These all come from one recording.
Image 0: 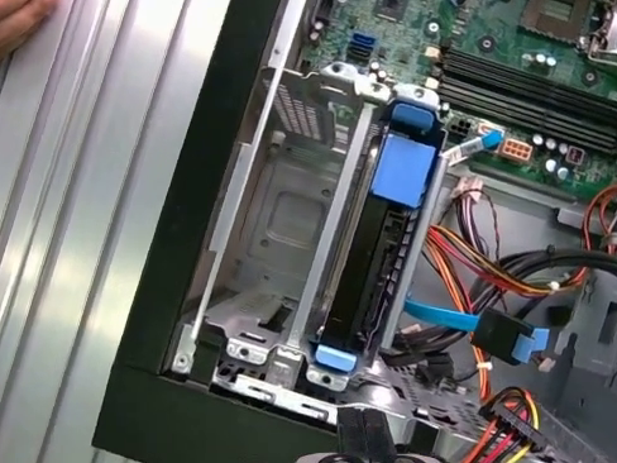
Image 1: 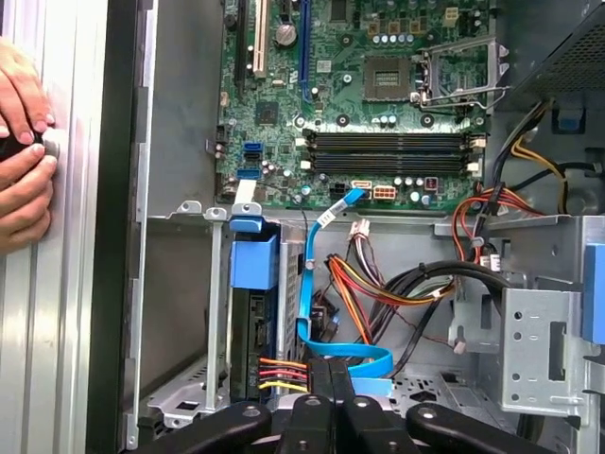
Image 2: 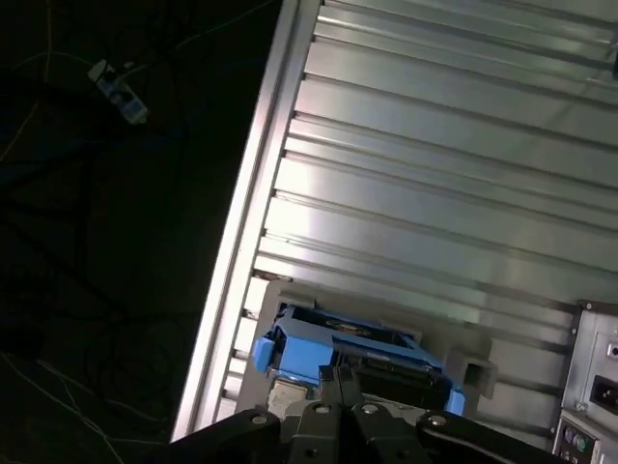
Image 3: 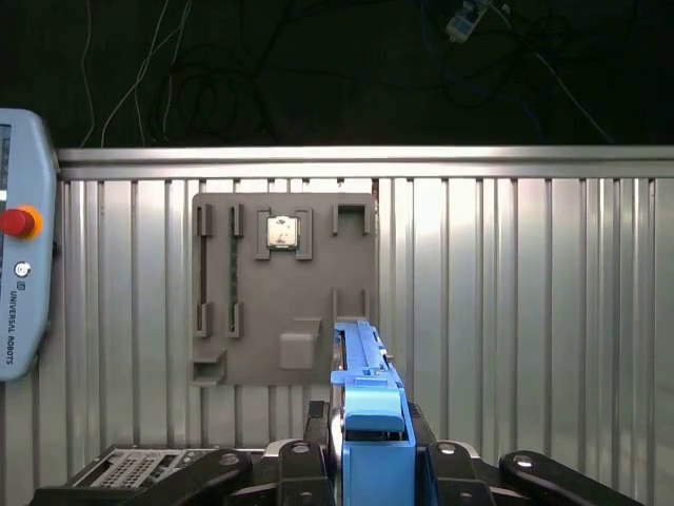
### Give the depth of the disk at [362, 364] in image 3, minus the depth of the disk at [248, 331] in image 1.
-4.8 centimeters

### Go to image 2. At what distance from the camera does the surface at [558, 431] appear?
~34.1 centimeters

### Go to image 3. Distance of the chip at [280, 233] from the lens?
~45.8 centimeters

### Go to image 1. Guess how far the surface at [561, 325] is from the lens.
~18.0 centimeters

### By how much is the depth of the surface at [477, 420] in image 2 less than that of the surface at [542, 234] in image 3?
12.0 centimeters

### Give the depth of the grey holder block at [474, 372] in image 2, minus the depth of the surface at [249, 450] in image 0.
14.0 centimeters

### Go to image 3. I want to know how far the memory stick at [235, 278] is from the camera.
~46.6 centimeters

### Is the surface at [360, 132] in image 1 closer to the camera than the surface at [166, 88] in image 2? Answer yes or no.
yes

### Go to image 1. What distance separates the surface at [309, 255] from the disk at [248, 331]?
~9.4 centimeters

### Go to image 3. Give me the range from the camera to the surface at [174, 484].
~9.1 centimeters

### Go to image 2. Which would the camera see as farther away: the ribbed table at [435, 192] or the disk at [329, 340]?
the ribbed table

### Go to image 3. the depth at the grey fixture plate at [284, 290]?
~47.2 centimeters

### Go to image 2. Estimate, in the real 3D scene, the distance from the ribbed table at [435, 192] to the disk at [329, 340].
~21.0 centimeters

